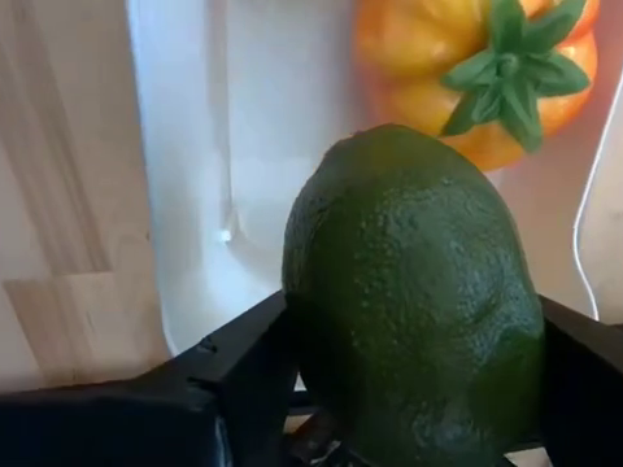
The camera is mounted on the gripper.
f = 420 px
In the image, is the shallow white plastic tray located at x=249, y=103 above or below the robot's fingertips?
The shallow white plastic tray located at x=249, y=103 appears above the robot's fingertips in the image.
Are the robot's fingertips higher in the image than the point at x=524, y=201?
No.
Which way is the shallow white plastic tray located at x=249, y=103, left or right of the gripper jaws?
I'd say left.
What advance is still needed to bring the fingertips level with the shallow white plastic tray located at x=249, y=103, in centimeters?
Looks like 8 centimeters.
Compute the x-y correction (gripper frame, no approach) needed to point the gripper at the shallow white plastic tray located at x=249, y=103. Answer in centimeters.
Move the gripper 6 centimeters left and 5 centimeters up.
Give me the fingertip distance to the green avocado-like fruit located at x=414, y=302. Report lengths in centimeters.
Estimated at 4 centimeters.
